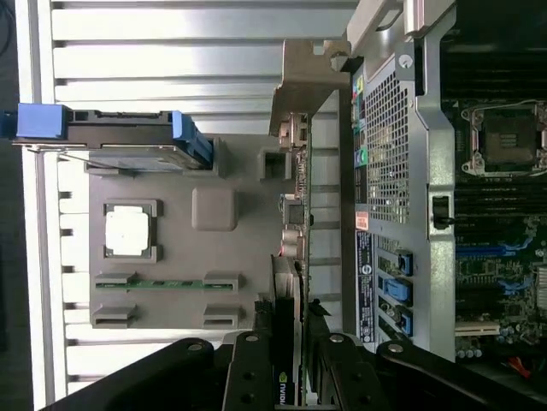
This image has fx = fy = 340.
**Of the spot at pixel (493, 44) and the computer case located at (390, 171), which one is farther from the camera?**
spot at pixel (493, 44)

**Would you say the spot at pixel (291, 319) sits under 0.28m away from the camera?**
Yes.

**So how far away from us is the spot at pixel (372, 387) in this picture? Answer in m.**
0.079

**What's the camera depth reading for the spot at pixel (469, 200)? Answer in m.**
0.353

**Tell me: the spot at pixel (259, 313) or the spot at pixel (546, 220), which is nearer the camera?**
spot at pixel (259, 313)

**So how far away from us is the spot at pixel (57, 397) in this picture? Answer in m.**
0.364

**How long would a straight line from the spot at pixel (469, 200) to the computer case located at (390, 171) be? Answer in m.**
0.151

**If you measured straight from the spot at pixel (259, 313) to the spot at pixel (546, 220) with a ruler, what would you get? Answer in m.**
0.376

